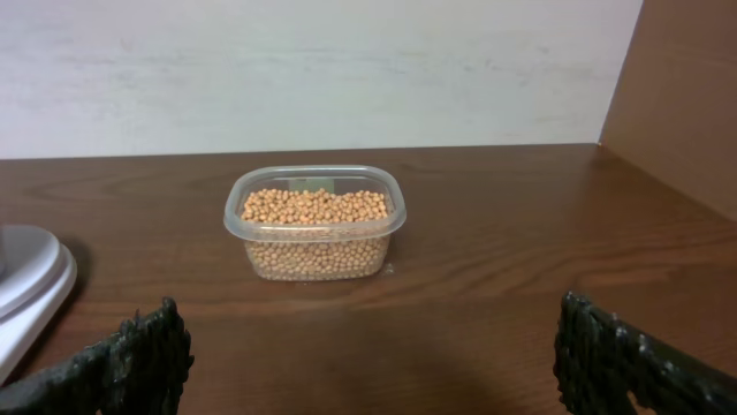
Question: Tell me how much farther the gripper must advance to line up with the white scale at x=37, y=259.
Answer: 18.9 cm

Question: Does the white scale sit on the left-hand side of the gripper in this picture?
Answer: Yep

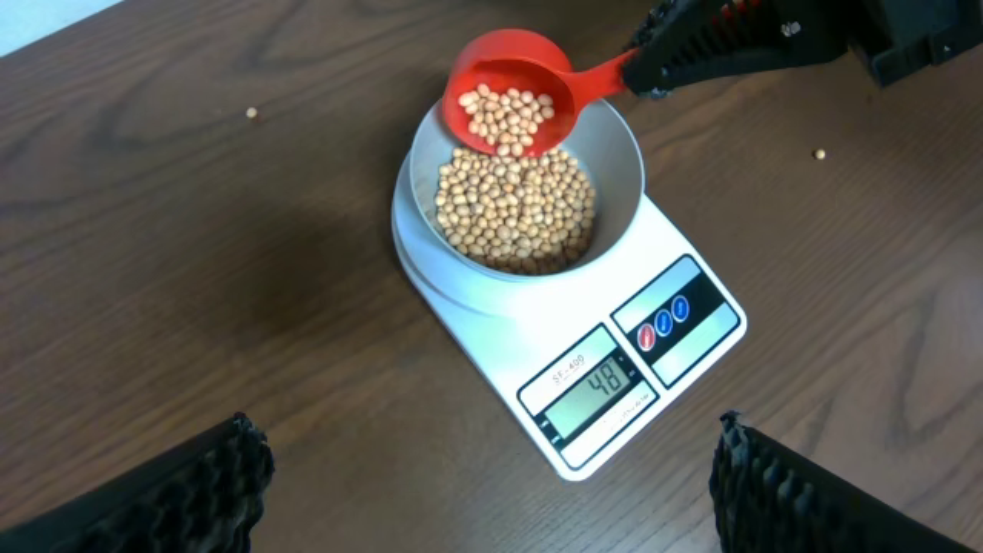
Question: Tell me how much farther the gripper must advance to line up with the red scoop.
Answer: 17.9 cm

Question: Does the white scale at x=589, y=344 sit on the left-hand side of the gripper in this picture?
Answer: Nope

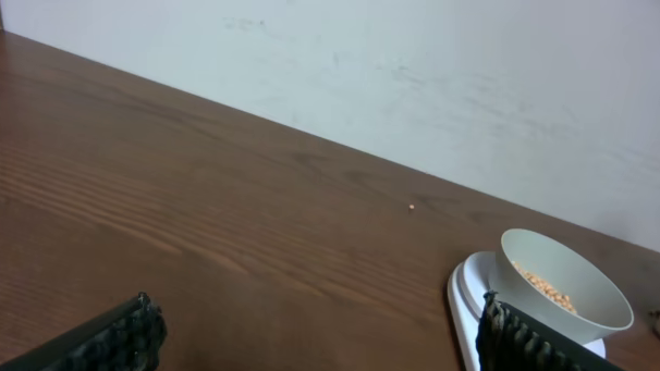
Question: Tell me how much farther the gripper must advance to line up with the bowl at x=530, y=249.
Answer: 23.9 cm

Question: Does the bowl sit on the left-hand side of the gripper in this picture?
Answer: Nope

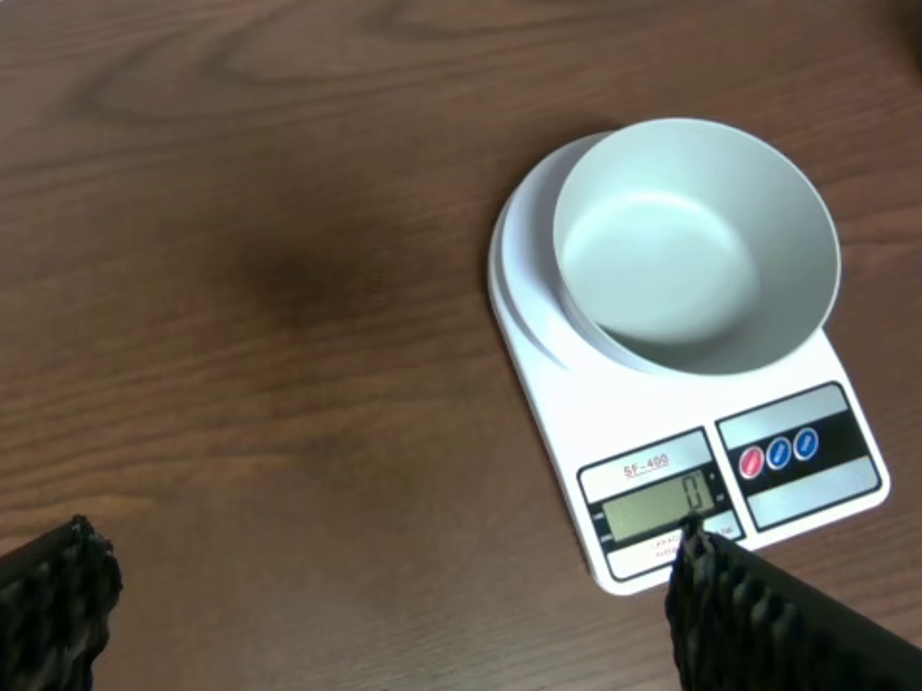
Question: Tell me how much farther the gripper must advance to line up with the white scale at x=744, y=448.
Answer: 17.6 cm

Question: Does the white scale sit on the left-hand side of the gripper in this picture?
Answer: Nope

